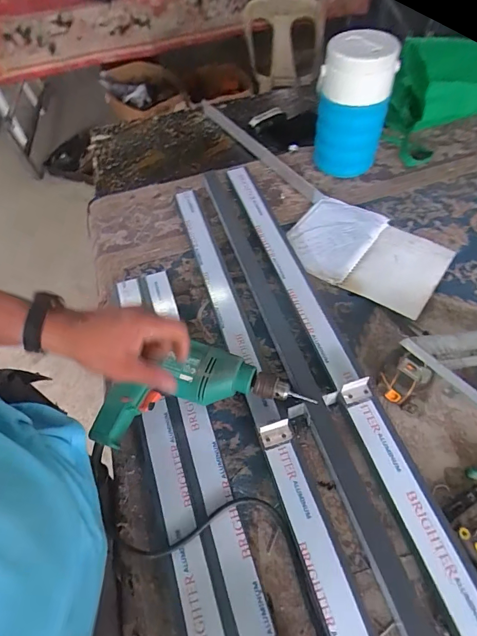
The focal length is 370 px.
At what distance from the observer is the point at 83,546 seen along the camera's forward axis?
389 millimetres

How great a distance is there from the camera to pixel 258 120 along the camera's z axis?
1012mm

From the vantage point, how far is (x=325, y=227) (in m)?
0.771

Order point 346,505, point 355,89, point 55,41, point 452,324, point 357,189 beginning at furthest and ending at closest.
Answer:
point 55,41 → point 357,189 → point 355,89 → point 452,324 → point 346,505

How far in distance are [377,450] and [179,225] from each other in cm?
58.0

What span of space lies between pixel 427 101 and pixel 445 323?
57.9 cm

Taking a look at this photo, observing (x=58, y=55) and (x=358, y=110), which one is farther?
(x=58, y=55)

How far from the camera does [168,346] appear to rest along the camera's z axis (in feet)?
1.467

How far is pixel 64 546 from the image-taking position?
0.349 meters

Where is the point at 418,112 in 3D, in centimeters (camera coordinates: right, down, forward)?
(51.5, -58.8, 106.6)

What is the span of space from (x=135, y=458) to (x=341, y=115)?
2.424 feet

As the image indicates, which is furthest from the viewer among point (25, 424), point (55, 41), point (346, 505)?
point (55, 41)

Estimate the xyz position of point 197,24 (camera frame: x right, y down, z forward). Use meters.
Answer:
(-0.196, -1.393, 1.784)

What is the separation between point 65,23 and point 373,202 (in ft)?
6.291

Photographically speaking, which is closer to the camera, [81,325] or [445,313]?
[81,325]

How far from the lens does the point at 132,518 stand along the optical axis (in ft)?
1.621

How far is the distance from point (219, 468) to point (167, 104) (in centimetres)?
206.2

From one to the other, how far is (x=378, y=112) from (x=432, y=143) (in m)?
0.227

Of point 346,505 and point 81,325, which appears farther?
point 346,505

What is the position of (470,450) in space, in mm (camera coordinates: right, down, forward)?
(321, 183, 514)

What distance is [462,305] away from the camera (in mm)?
649

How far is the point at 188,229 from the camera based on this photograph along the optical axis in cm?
79.2

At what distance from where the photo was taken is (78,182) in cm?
219.3
